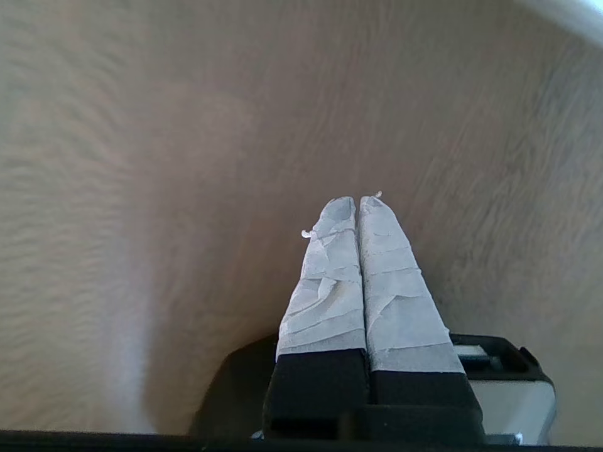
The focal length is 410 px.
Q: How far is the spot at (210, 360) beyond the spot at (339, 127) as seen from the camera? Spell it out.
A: One hundred seventeen millimetres.
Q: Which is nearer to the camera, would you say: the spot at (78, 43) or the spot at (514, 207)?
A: The spot at (78, 43).
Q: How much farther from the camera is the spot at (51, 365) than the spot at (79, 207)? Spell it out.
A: Eighty-nine millimetres.
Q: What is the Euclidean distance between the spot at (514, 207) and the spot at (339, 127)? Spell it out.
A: Three hundred fifty-three millimetres.
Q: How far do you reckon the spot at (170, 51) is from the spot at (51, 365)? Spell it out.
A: Four hundred seventy-four millimetres.
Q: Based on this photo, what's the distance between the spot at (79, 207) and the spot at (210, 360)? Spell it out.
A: Three hundred thirteen millimetres.
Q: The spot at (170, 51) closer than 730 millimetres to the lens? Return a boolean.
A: True
